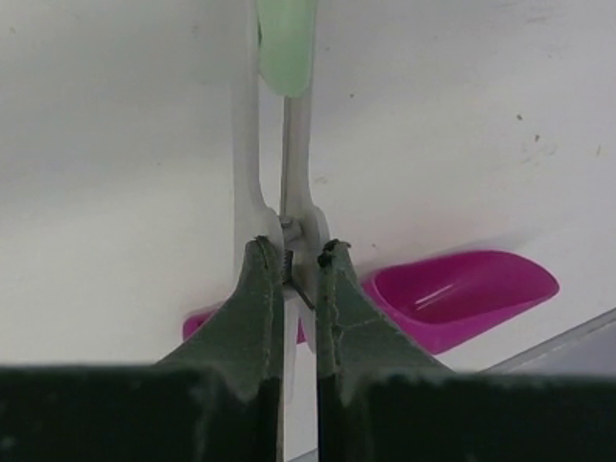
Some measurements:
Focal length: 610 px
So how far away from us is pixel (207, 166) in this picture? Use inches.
12.2 inches.
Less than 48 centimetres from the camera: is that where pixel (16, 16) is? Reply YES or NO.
YES.
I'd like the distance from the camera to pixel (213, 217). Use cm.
32.4 centimetres.
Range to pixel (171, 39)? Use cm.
27.4 centimetres.
